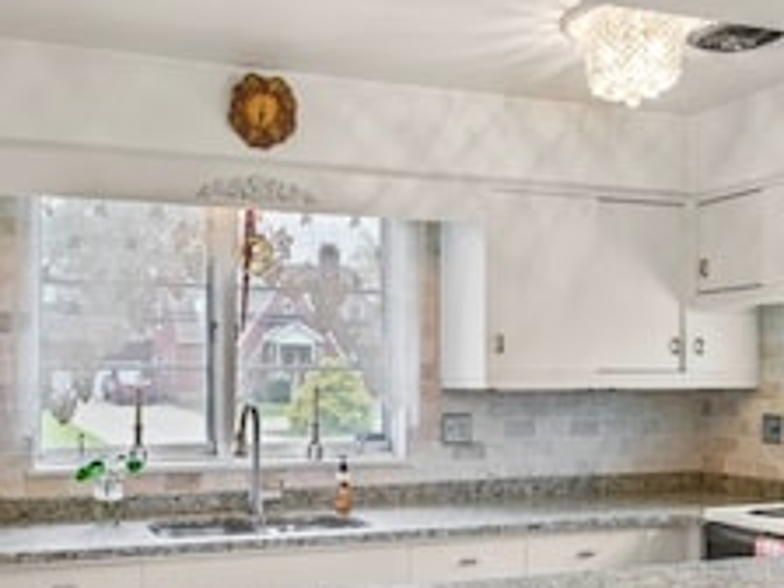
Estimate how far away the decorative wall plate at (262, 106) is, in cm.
337.7
